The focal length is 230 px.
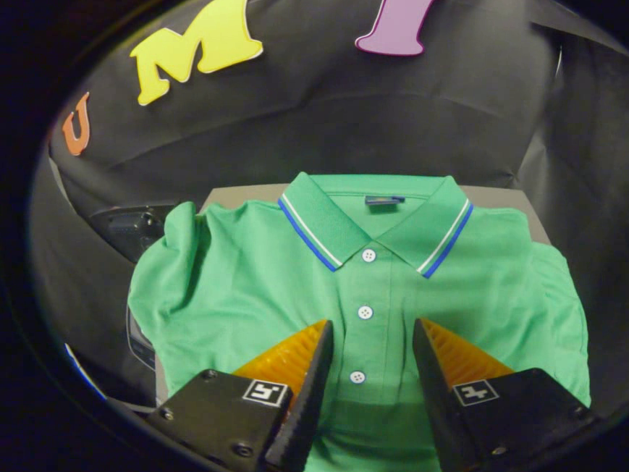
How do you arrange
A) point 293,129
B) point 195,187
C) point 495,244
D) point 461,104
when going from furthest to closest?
point 195,187 > point 293,129 > point 461,104 > point 495,244

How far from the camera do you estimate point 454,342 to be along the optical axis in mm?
89

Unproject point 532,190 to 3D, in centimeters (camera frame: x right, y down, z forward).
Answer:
(51.6, -13.3, 37.0)

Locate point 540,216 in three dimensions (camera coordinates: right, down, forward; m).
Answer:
(0.540, -0.059, 0.367)

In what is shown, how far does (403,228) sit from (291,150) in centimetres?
49.5

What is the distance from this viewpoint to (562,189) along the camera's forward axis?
26.9cm

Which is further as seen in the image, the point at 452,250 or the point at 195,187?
the point at 195,187

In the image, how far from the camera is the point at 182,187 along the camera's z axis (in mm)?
661

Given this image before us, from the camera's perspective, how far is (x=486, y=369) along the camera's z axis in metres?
0.061

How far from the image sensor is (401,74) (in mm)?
344

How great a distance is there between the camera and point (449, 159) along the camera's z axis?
1.565 feet

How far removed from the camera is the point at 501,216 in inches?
5.43

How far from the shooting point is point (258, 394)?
61mm

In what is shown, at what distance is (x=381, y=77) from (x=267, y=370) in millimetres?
539

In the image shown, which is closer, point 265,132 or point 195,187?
point 265,132

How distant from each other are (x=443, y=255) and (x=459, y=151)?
0.476 meters

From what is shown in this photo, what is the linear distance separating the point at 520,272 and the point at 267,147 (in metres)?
0.584

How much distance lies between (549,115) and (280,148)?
0.659 metres

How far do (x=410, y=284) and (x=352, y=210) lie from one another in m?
0.073

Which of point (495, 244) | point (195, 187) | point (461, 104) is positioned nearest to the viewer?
point (495, 244)

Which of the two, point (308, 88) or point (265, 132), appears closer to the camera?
point (308, 88)

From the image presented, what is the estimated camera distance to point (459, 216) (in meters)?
0.138

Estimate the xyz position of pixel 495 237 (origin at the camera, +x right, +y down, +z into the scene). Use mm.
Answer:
(128, 1, 131)
